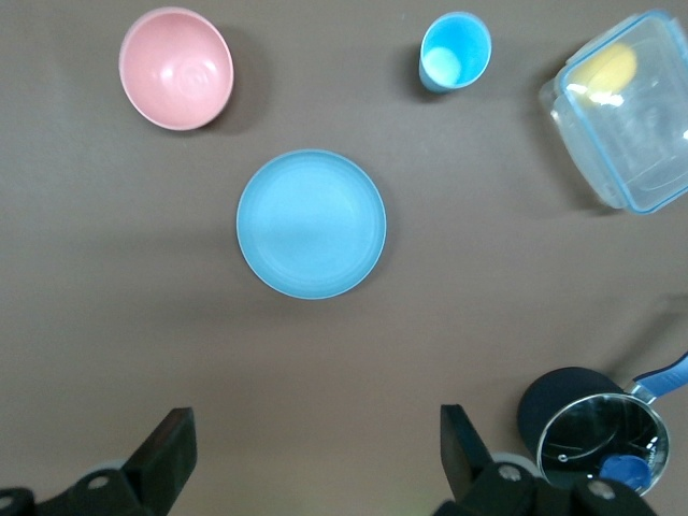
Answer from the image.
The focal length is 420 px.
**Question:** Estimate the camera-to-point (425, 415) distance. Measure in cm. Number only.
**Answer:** 62.8

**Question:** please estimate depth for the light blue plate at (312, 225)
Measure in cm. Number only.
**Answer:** 57.2

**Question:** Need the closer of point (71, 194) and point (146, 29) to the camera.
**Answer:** point (146, 29)

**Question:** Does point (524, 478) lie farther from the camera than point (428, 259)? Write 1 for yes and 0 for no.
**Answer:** 0

